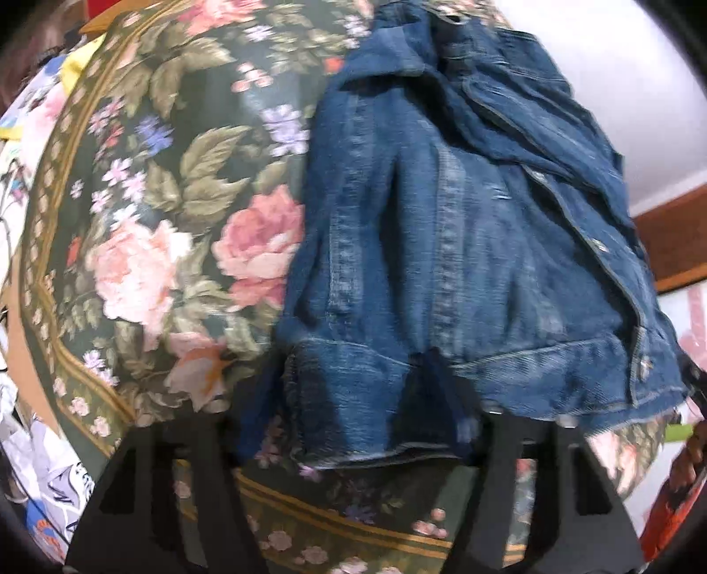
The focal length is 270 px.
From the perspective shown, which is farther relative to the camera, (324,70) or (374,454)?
(324,70)

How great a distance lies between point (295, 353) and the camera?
4.01 inches

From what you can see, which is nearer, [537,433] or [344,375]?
[537,433]

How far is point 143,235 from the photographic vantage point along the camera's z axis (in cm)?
9.8

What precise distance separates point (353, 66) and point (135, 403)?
0.681ft

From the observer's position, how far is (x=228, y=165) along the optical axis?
0.352 feet

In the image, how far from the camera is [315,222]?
11.8 centimetres

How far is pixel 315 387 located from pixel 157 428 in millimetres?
62

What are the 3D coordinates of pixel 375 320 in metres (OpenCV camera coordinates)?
(0.009, 0.015, 0.110)

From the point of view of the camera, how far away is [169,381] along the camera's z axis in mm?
96

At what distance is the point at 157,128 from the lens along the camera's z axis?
92mm

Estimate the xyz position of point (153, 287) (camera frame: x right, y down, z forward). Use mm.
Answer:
(-91, 1, 98)

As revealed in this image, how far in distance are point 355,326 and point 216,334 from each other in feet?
0.20

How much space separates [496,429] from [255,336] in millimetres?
104

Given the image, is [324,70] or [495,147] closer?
[324,70]

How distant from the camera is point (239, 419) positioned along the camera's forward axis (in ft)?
0.23

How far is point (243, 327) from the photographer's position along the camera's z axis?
0.12 m

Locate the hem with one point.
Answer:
[552, 367]

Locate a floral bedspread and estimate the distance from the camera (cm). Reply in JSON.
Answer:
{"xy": [177, 230], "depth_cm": 10.5}
